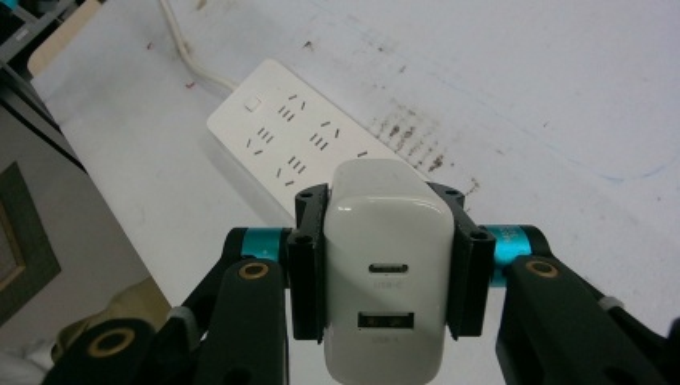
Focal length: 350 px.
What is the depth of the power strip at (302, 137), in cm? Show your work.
Real span: about 8.6 cm
Edge pixels: (258, 182), (334, 106)
Apparent span = sqrt((334 - 258)^2 + (182 - 106)^2) = 107 px
Depth = focal length * real span / apparent span = 350 * 8.6 / 107 = 28.1 cm
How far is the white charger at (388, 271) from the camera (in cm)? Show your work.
Real span: about 2.9 cm
Edge pixels: (326, 271), (448, 271)
Apparent span = 448 - 326 = 122 px
Depth = focal length * real span / apparent span = 350 * 2.9 / 122 = 8.3 cm
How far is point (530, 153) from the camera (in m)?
0.257
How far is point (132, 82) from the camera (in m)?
0.398
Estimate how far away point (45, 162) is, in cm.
158.0
